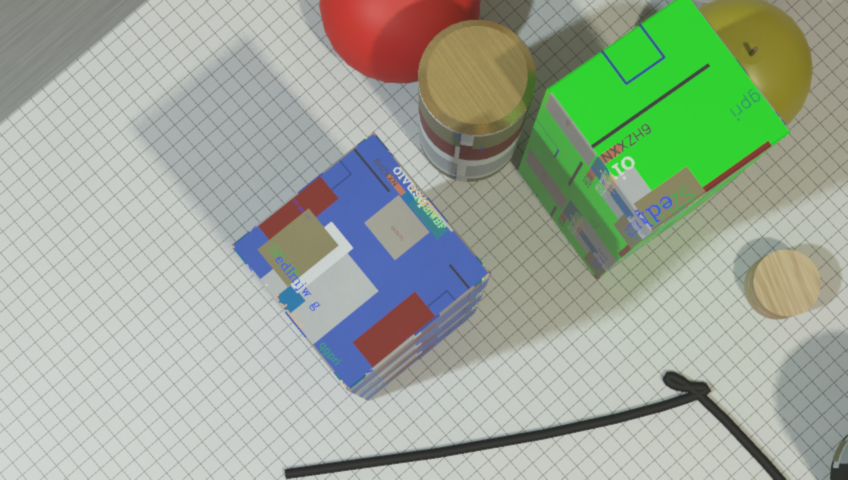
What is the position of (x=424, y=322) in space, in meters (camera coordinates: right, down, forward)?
(0.000, 0.032, 0.571)

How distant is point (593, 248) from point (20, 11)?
1199mm

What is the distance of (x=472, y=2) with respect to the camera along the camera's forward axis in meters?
0.742

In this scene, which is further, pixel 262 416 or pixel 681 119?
pixel 262 416

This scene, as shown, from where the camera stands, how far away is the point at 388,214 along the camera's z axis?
0.576 meters

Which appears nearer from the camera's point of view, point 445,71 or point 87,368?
point 445,71

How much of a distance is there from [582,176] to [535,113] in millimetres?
154

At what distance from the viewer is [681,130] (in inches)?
23.46

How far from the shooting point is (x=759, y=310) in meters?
0.770

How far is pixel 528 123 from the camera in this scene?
792 millimetres

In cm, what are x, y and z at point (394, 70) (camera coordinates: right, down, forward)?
(-1.5, -8.5, 74.2)

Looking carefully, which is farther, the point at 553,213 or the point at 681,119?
the point at 553,213

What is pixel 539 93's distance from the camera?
0.794 meters

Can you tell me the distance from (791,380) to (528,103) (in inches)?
9.02

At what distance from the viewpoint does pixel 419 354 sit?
2.389 feet

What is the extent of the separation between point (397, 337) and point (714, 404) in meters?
0.260

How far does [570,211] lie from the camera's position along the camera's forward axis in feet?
2.373
